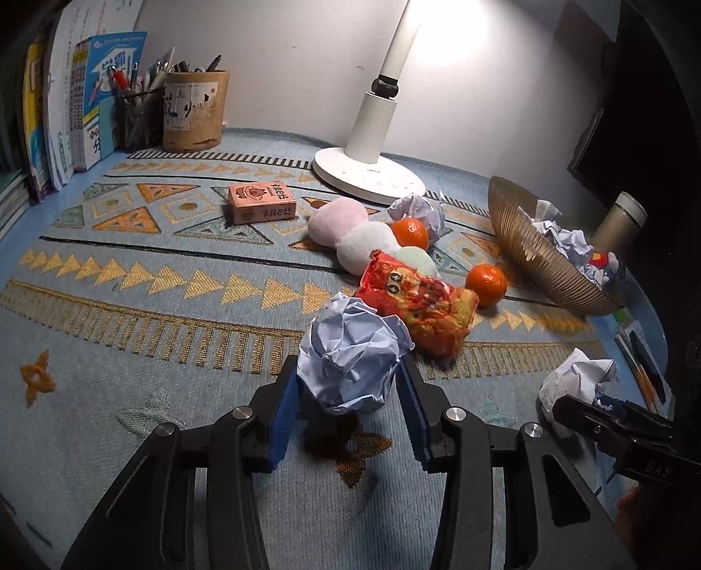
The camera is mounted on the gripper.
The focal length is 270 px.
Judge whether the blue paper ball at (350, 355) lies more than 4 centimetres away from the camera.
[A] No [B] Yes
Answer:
[B] Yes
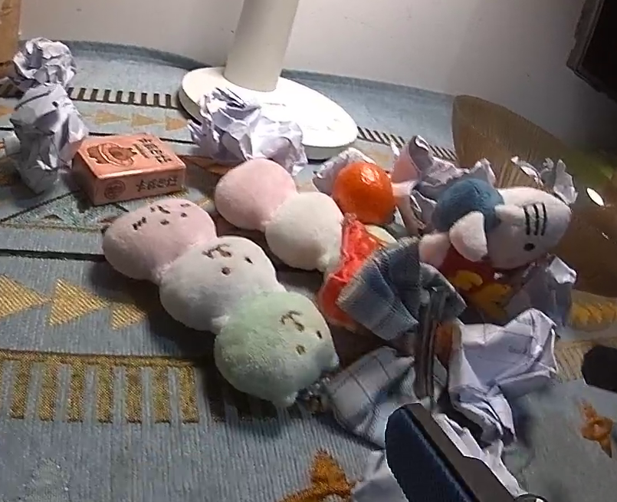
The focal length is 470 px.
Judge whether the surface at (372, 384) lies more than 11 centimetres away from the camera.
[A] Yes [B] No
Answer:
[A] Yes
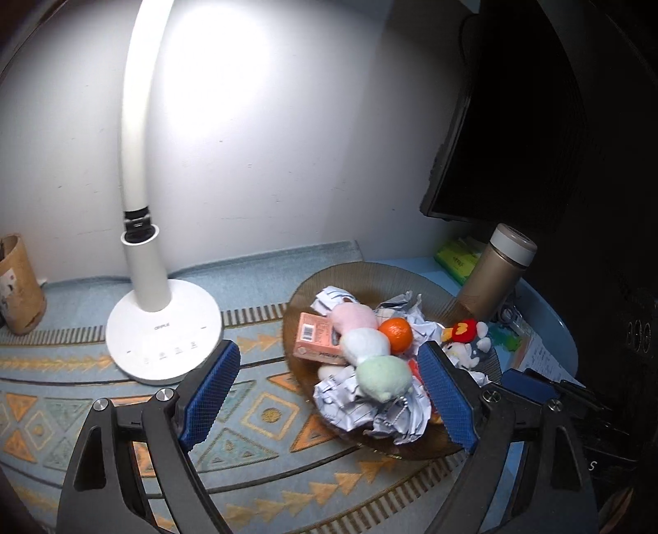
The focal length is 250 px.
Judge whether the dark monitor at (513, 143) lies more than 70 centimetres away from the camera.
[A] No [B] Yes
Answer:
[A] No
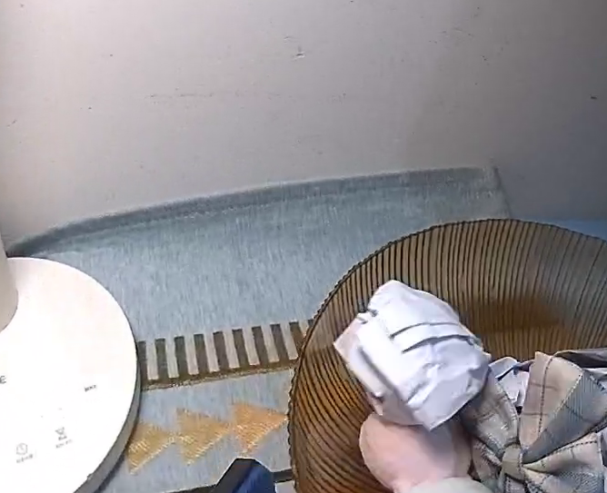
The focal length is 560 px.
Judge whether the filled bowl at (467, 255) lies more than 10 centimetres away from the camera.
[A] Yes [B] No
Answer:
[A] Yes
